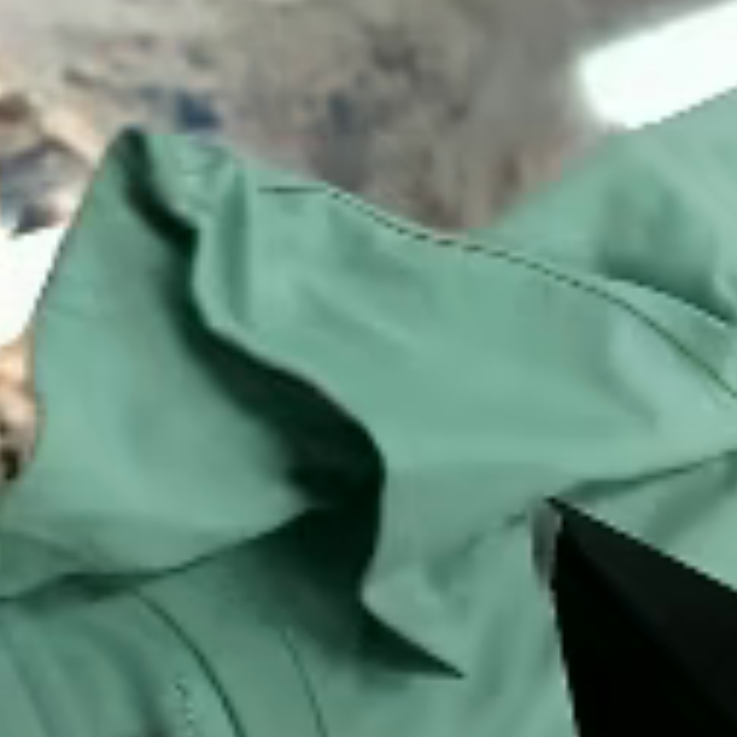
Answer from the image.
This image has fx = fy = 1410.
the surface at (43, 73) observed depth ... 36.3 cm.
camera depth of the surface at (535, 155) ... 45.4 cm.
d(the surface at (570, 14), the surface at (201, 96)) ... 15.4 cm.
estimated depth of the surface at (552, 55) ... 47.4 cm.
